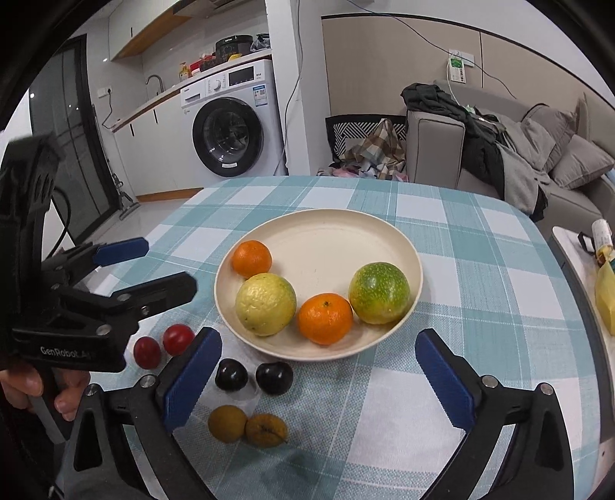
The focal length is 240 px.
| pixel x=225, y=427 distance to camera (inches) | 4.5 |
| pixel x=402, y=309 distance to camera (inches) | 6.3 |
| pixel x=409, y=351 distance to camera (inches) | 6.7 |
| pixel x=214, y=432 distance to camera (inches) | 4.4 |
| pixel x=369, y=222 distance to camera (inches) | 10.5 |
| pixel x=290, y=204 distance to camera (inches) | 14.4 |
